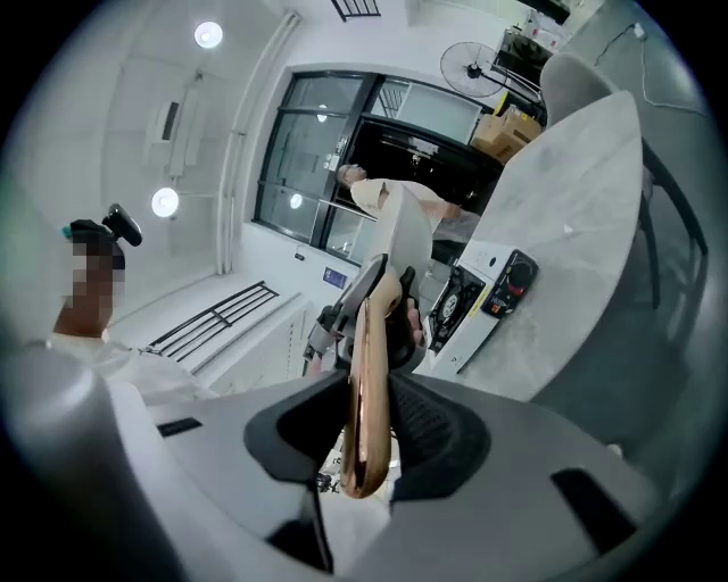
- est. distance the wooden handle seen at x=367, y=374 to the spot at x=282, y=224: 377 cm.
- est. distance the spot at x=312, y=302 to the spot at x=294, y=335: 103 cm.
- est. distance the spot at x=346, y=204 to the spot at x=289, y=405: 300 cm.
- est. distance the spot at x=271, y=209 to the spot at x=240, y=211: 66 cm.
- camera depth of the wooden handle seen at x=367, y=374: 10 cm.
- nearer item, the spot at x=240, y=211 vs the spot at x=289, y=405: The spot at x=289, y=405.
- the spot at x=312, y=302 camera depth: 329 cm.
